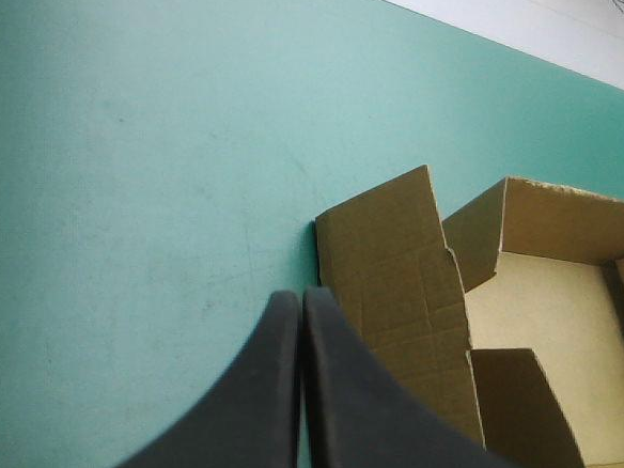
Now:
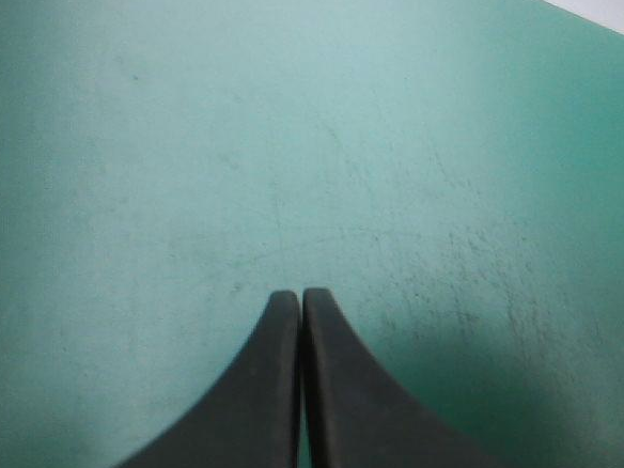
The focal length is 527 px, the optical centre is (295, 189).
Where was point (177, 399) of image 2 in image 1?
[151, 406]
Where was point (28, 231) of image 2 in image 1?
[19, 255]
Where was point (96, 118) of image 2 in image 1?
[83, 155]
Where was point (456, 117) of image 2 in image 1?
[419, 150]
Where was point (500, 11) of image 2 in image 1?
[462, 54]
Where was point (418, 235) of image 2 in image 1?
hidden
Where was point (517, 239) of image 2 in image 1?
hidden
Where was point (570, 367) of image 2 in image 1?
hidden
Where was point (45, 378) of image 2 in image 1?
[31, 386]
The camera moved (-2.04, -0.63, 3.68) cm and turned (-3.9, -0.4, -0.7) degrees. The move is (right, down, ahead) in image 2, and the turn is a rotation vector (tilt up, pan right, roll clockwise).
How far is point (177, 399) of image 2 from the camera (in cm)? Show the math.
Match in image 1: (151, 406)
Lens distortion: small
With the camera's turn undone = (151, 406) rotated by (3.9, 0.4, 0.7) degrees = (156, 363)
Disparity in y = 363 - 399 = -36 px
Pixels from centre = 363 - 189 = 174 px
Depth = (focal length * move down - pixels from centre * move ahead) / disparity = (527 * (-0.63) - 174 * 3.68) / (-36) = (-332.01 - 640.32) / (-36) = -972.33 / (-36) = 27.0 cm
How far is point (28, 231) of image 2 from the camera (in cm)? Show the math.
Match in image 1: (19, 255)
Lens distortion: small
With the camera's turn undone = (19, 255) rotated by (3.9, 0.4, 0.7) degrees = (25, 215)
Disparity in y = 215 - 231 = -16 px
Pixels from centre = 215 - 189 = 26 px
Depth = (focal length * move down - pixels from centre * move ahead) / disparity = (527 * (-0.63) - 26 * 3.68) / (-16) = (-332.01 - 95.68) / (-16) = -427.69 / (-16) = 26.7 cm
